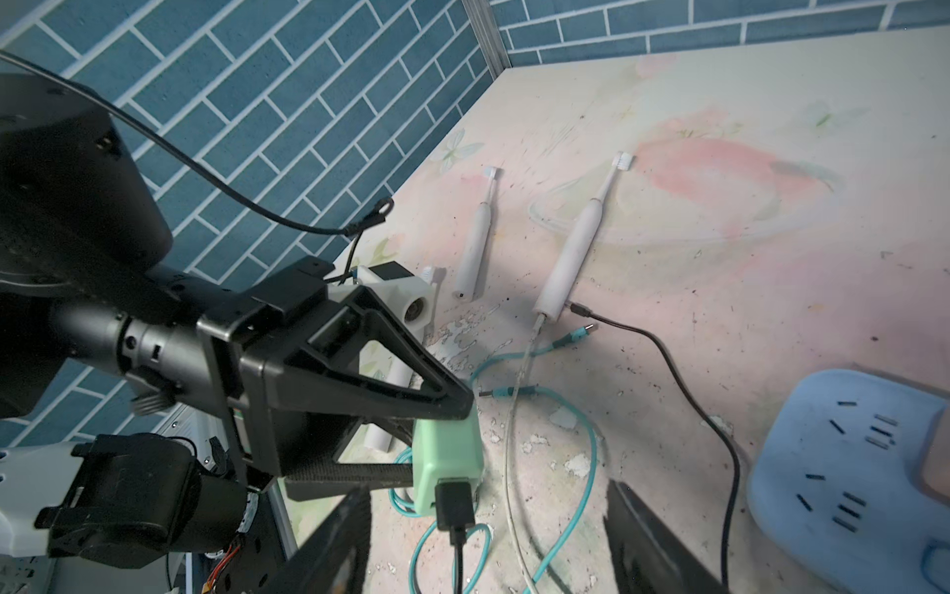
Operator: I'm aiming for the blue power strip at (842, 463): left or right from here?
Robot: right
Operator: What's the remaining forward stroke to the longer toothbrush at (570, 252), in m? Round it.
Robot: 0.26
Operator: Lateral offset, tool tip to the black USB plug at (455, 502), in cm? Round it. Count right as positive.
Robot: -1
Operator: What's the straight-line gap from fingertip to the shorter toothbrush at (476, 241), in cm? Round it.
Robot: 35
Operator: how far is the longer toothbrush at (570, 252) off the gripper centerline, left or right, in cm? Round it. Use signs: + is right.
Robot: +9
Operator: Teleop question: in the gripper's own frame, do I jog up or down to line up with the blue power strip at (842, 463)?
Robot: down
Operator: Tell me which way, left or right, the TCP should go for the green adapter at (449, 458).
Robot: left
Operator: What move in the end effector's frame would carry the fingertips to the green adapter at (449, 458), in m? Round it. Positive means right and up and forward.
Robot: [-0.01, -0.03, +0.04]
